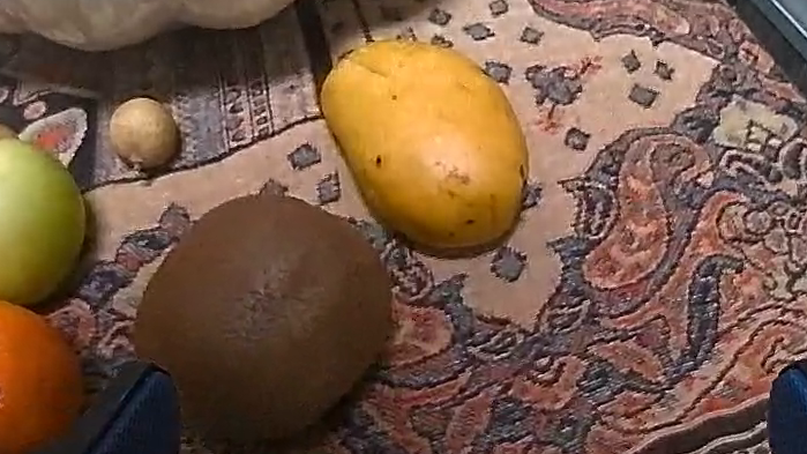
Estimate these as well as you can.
Grasp planning: width of the mango at (434,146), in centimeters? Just the number. 4.7
The kiwi — depth, in centimeters? Just the number. 14.3
How much distance lies between the kiwi at (267,312) and the mango at (434,146), point to point, in centimeters? Just the number. 6.5
